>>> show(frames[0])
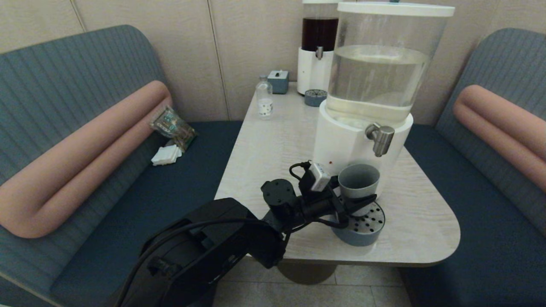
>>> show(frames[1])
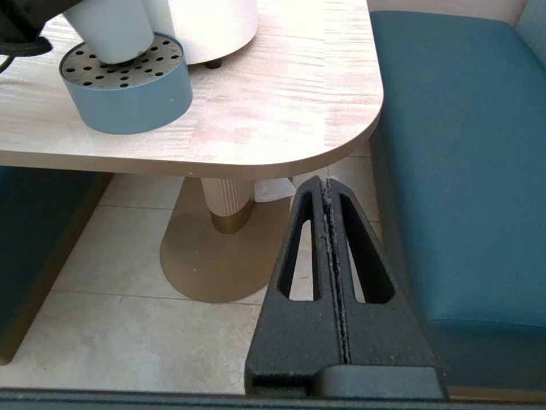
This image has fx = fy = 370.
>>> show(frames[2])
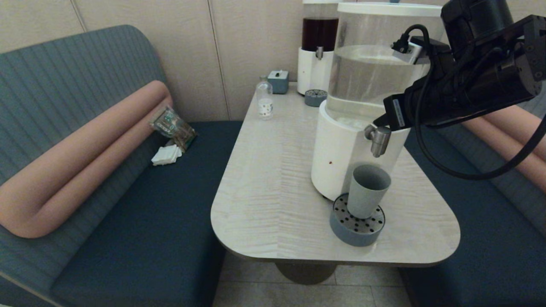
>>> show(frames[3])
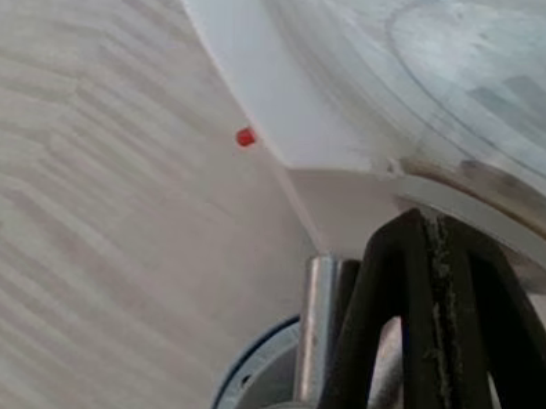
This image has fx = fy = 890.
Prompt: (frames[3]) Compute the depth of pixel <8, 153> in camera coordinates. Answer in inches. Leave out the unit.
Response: 16.2

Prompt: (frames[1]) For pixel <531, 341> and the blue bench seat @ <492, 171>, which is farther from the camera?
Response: blue bench seat @ <492, 171>

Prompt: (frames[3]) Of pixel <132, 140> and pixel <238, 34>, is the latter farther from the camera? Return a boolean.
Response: false

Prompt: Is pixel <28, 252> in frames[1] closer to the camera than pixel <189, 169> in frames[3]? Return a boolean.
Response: false

